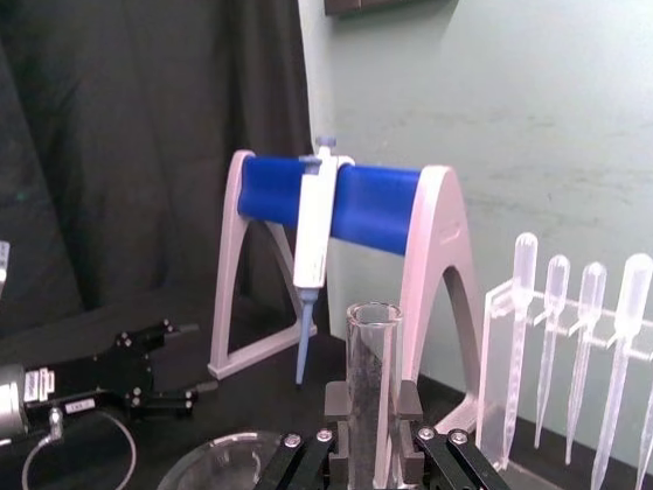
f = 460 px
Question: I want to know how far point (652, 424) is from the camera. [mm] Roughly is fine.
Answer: 286

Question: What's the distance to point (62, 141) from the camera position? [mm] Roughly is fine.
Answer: 720

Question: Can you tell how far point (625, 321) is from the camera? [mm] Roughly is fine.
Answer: 277

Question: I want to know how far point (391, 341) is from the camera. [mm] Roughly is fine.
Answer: 138

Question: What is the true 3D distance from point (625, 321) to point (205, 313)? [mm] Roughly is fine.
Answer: 623

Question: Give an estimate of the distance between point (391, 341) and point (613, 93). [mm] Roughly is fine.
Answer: 608

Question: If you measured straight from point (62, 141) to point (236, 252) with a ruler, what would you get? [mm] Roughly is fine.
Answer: 377

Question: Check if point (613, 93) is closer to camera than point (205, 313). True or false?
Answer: True.

